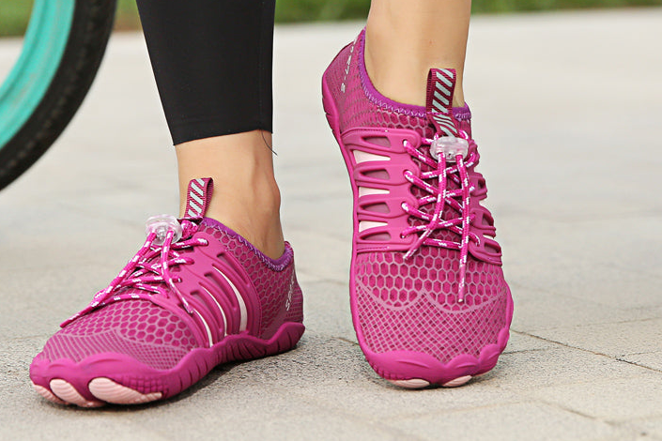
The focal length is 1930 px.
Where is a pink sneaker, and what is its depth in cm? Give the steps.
Pixel: (416, 231)
Edges: (362, 31), (453, 383)
Apparent size = √((453 - 362)² + (383 - 31)²) = 364 px
Physical size ≈ 22.7 cm
Depth = focal length × physical size / apparent size = 1930 × 22.7 / 364 = 120.4 cm
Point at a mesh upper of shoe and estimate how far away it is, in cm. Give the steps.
Pixel: (429, 270)
Edges: (353, 45), (449, 360)
Apparent size = √((449 - 353)² + (360 - 45)²) = 329 px
Physical size ≈ 20.5 cm
Depth = focal length × physical size / apparent size = 1930 × 20.5 / 329 = 120.3 cm
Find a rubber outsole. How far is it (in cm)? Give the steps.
Pixel: (411, 360)
Edges: (321, 82), (448, 386)
Apparent size = √((448 - 321)² + (386 - 82)²) = 329 px
Physical size ≈ 20.0 cm
Depth = focal length × physical size / apparent size = 1930 × 20.0 / 329 = 117.3 cm
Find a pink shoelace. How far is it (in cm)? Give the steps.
Pixel: (442, 195)
Edges: (440, 137), (459, 300)
Apparent size = √((459 - 440)² + (300 - 137)²) = 164 px
Physical size ≈ 10.3 cm
Depth = focal length × physical size / apparent size = 1930 × 10.3 / 164 = 121.2 cm
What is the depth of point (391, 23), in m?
1.220
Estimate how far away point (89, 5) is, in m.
1.647
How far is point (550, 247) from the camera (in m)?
1.601
